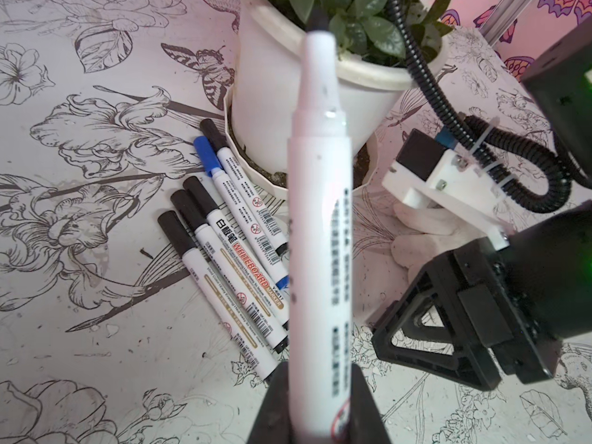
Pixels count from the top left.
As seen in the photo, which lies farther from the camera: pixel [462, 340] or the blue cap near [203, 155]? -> The blue cap near [203, 155] is more distant.
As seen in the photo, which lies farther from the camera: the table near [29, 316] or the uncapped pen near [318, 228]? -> The table is more distant.
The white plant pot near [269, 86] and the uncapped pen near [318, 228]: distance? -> 0.185 metres or so.
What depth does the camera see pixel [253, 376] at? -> Roughly 0.226 metres.
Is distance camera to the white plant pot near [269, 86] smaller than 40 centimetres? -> yes
